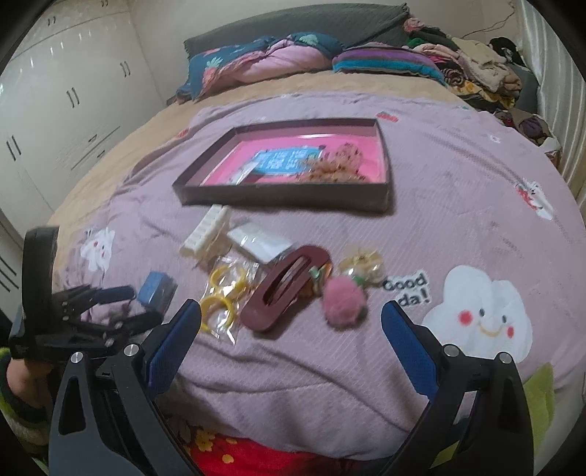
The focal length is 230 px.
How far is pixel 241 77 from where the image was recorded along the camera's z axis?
1069 millimetres

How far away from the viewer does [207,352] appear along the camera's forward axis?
0.18 meters

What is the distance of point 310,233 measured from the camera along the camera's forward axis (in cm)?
24.1

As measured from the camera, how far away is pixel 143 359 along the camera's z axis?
0.06m

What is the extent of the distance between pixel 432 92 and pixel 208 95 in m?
1.26

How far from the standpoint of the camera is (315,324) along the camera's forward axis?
18.1 centimetres

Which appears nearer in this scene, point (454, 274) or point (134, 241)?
point (454, 274)

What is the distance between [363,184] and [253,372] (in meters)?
0.21

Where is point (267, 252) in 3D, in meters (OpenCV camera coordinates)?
(-0.023, 0.011, 0.218)

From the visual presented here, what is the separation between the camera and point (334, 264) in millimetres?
214

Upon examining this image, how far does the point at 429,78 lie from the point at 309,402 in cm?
137.9

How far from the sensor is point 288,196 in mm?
258

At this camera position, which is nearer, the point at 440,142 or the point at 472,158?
the point at 472,158

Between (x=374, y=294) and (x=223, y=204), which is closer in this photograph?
(x=374, y=294)

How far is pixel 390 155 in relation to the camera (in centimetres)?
31.3

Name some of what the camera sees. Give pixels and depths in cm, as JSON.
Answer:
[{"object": "maroon hair clip", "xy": [289, 286], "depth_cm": 18.9}, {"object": "pink pompom", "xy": [344, 302], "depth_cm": 16.4}, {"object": "tan scrunchie", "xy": [341, 165], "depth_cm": 26.3}, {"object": "dark shallow tray", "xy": [286, 192], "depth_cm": 25.5}]

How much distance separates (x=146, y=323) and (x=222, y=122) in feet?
1.87

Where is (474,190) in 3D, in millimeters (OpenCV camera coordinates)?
(259, -70, 233)
